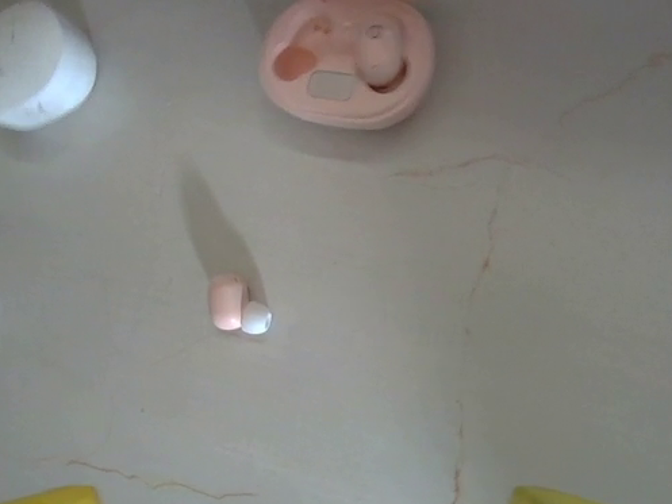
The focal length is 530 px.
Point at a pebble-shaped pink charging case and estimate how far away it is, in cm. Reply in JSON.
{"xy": [348, 61], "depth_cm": 17.2}
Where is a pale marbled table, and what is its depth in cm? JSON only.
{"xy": [571, 339], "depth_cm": 16.8}
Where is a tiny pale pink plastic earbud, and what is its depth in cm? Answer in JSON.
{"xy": [229, 301], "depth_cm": 19.7}
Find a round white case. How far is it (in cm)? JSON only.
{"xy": [27, 65], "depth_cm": 21.0}
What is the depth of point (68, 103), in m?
0.22
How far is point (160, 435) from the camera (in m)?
0.22
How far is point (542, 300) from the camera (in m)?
0.17
